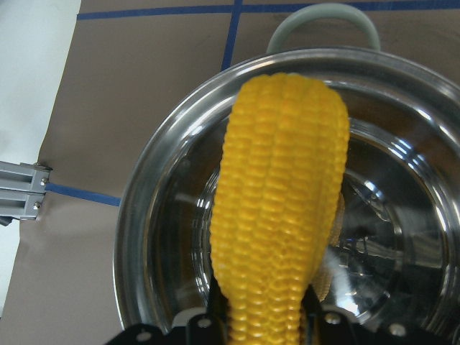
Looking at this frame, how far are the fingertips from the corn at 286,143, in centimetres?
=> The gap is 7.4 cm.
